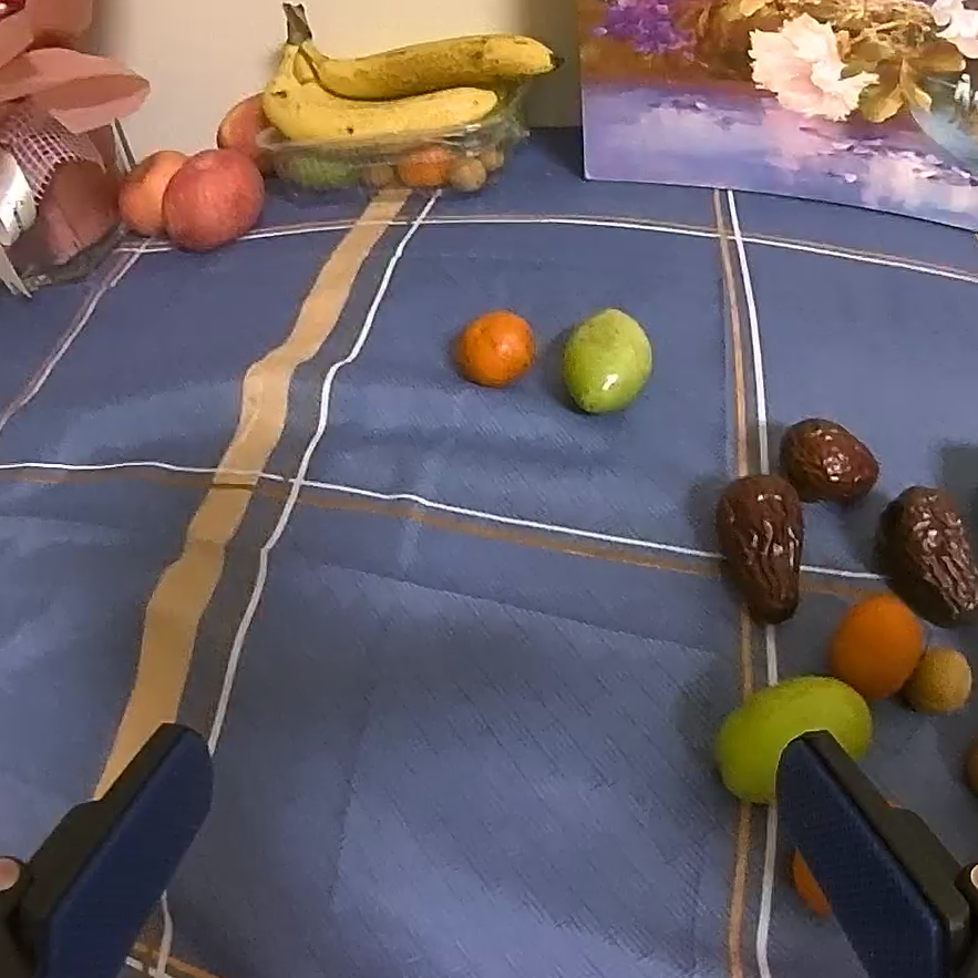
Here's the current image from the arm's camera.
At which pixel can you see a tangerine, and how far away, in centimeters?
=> (495, 350), 29.5 centimetres
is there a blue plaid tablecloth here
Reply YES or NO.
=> YES
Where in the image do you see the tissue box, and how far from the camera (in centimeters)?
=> I don't see the tissue box anywhere in the frame.
